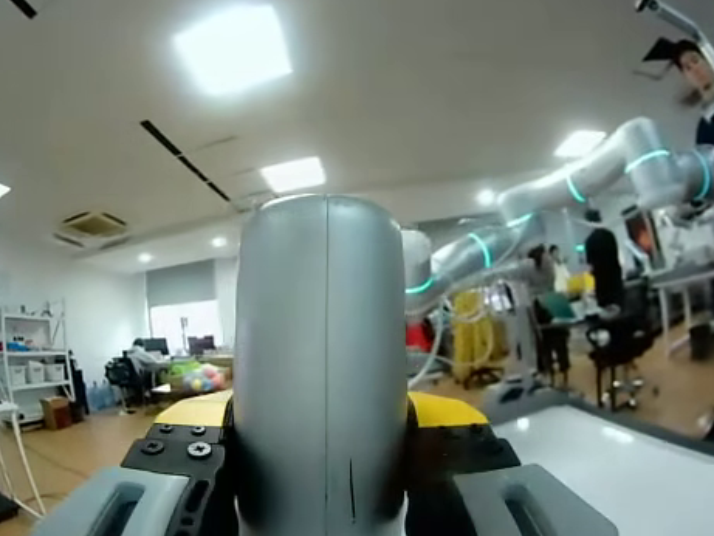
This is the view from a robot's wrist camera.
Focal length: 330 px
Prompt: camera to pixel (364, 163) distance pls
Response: 10.9 feet

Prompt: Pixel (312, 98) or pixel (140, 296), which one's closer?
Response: pixel (312, 98)

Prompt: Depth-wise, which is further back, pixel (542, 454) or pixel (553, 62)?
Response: pixel (553, 62)

